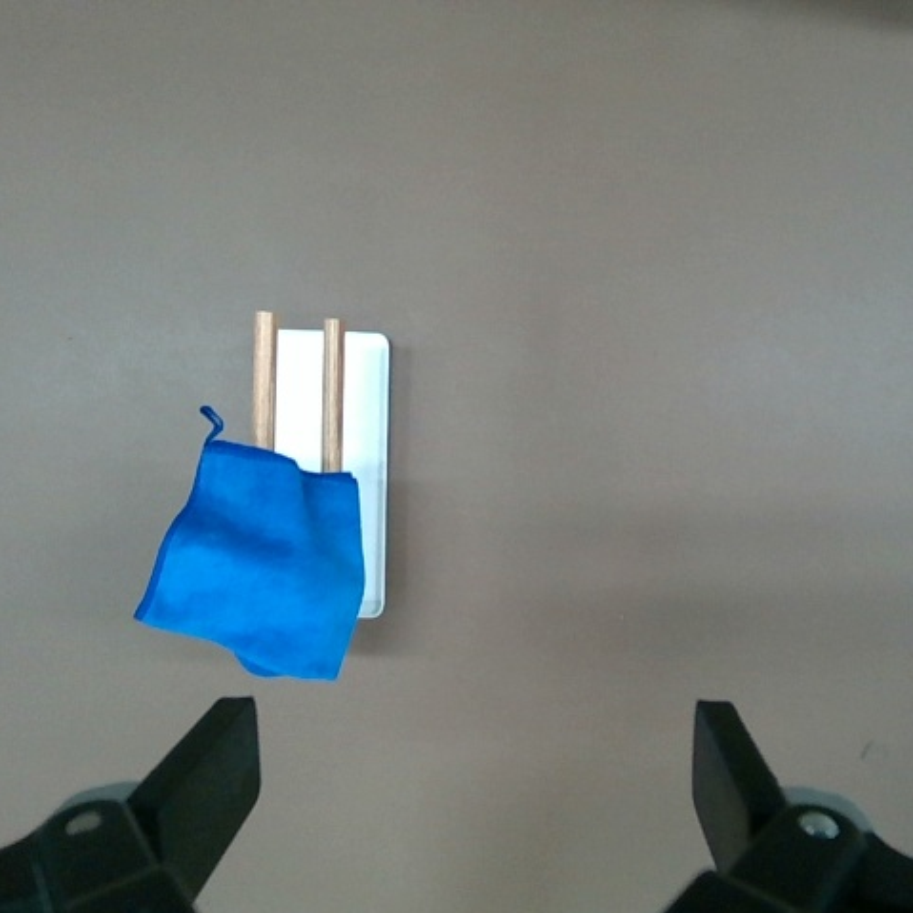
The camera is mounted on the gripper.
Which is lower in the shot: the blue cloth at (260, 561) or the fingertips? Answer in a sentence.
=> The fingertips are lower in the shot.
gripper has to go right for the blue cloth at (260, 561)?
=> no
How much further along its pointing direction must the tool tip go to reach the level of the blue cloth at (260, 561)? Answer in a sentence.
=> Only counting the approach direction, the blue cloth at (260, 561) is forward of the fingertip plane by 0.305 m.
